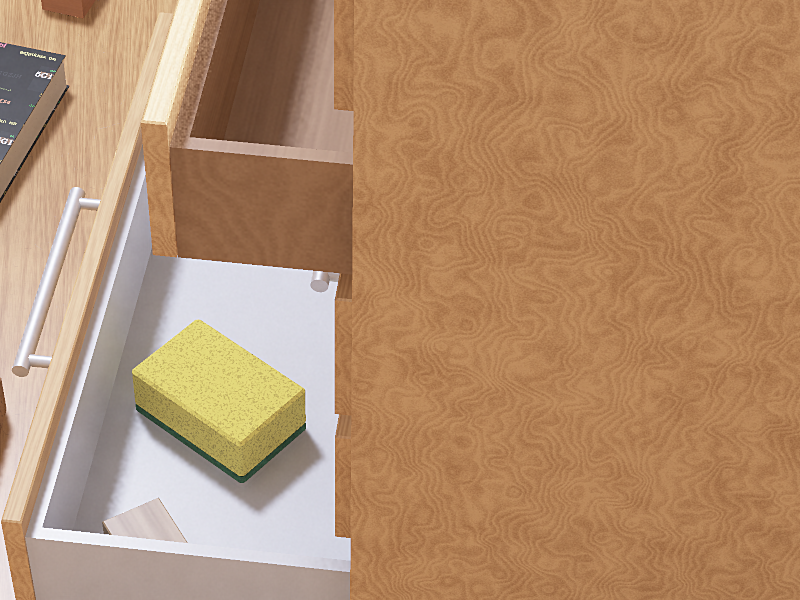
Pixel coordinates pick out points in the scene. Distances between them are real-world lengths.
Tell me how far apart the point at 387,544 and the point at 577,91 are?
341 mm

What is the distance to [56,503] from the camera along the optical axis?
125.3 centimetres

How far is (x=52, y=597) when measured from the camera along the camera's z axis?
125.7 cm

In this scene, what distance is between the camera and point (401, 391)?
1.049 metres

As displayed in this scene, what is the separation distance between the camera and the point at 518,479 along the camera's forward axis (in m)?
1.088

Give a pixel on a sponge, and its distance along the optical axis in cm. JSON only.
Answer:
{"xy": [219, 400], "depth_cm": 133.0}

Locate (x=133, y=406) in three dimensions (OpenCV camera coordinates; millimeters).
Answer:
(-174, 70, 1377)

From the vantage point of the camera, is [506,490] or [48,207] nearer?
[506,490]

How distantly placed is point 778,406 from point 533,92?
22.7 centimetres

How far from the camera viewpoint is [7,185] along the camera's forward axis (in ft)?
5.057

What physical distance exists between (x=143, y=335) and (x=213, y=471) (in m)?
0.128

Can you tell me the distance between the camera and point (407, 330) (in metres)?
1.016

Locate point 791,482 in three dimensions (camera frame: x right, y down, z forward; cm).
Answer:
(19.8, 9.2, 106.5)

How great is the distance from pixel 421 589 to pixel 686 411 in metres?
0.213

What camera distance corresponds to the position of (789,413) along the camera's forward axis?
1.027m

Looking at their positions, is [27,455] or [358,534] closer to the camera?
[358,534]

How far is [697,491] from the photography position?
107.8 cm
